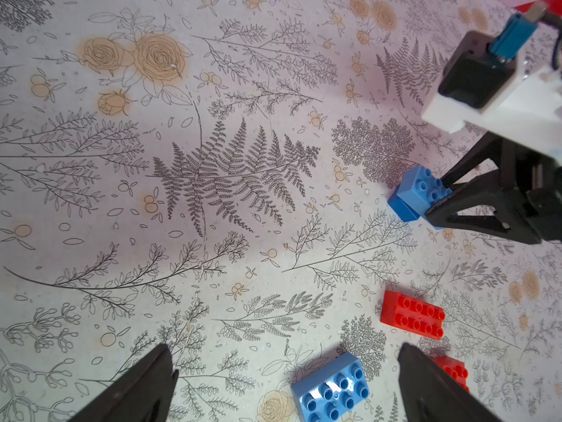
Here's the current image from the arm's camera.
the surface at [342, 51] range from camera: 11 inches
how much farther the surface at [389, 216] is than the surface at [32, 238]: 4 inches
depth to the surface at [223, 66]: 9 inches
